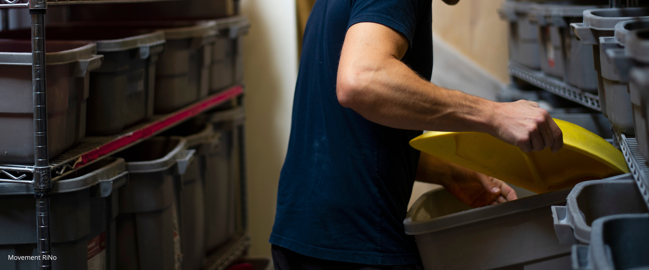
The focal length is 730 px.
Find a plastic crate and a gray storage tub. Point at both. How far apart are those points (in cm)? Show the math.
Plastic crate: pixel (228, 53), depth ≈ 214.9 cm
Gray storage tub: pixel (224, 178), depth ≈ 214.4 cm
Gap across the image ≈ 37.1 cm
Depth gap = 214.9 − 214.4 = 0.5 cm
Straight-line distance = √(gap across the image² + depth gap²) = √(37.1² + 0.5²) = 37.1 cm
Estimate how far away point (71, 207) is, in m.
1.432
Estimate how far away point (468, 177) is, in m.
1.475
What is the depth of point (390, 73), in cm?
115.1
